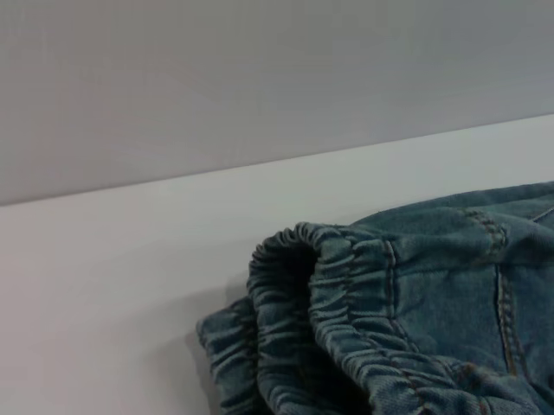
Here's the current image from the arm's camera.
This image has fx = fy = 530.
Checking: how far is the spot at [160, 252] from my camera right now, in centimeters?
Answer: 35.7
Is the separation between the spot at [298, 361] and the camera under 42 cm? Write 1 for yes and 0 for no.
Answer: 1
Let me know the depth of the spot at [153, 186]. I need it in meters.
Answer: 0.378
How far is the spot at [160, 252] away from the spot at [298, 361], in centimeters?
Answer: 12.7
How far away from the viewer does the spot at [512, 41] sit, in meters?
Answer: 0.386
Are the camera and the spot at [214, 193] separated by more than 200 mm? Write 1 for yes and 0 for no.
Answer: 1
